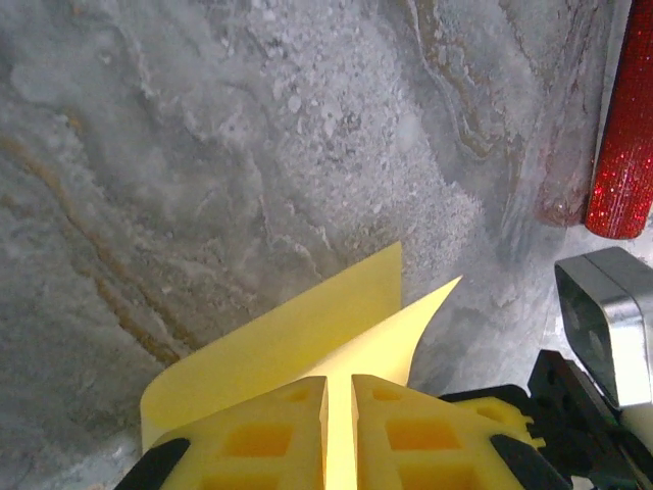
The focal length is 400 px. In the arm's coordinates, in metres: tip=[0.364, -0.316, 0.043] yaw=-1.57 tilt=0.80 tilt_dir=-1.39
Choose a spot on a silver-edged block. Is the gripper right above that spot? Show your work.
Silver-edged block: at (602, 316)
Going straight down, the gripper lands at: (270, 351)
Error right in the image ≈ 0.083 m
Error up in the image ≈ 0.002 m
Image right, in the arm's axes = (cos(yaw), sin(yaw)) = (cos(-1.57), sin(-1.57)) = (0.001, -1.000)
Image up, in the arm's axes = (-sin(yaw), cos(yaw)) = (1.000, 0.001)
Move = error right · image right + error up · image up = 0.083 · (0.001, -1.000) + 0.002 · (1.000, 0.001) = (0.002, -0.083) m
Goal = tip + move = (0.364, -0.316) + (0.002, -0.083) = (0.366, -0.399) m
Length of the move = √(0.002² + (-0.083)²) = 0.083 m
Lined up (within 0.02 m)? 0.083 ≥ 0.02, so no
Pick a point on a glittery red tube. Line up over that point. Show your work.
Glittery red tube: at (622, 133)
Going straight down, the gripper lands at: (270, 351)
Error right in the image ≈ 0.281 m
Error up in the image ≈ 0.050 m
Image right, in the arm's axes = (cos(yaw), sin(yaw)) = (cos(-1.57), sin(-1.57)) = (0.001, -1.000)
Image up, in the arm's axes = (-sin(yaw), cos(yaw)) = (1.000, 0.001)
Move = error right · image right + error up · image up = 0.281 · (0.001, -1.000) + 0.050 · (1.000, 0.001) = (0.050, -0.281) m
Goal = tip + move = (0.364, -0.316) + (0.050, -0.281) = (0.414, -0.597) m
Length of the move = √(0.050² + (-0.281)²) = 0.285 m
Lined up before moving (within 0.02 m)? 0.285 ≥ 0.02, so no
